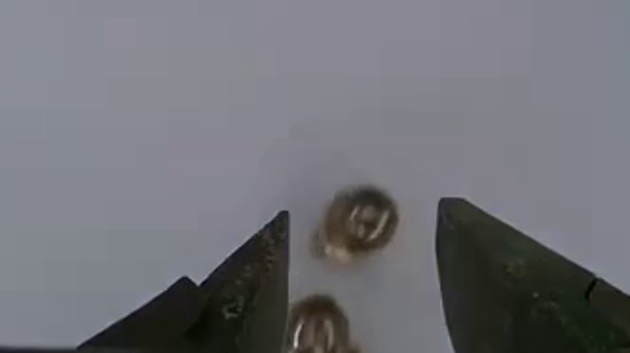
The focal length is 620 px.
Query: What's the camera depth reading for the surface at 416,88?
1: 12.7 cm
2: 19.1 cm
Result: 2
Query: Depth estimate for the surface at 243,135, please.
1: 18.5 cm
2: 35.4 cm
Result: 1
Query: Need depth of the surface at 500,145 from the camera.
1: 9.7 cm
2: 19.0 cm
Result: 2
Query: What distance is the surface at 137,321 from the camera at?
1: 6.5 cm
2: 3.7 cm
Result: 1
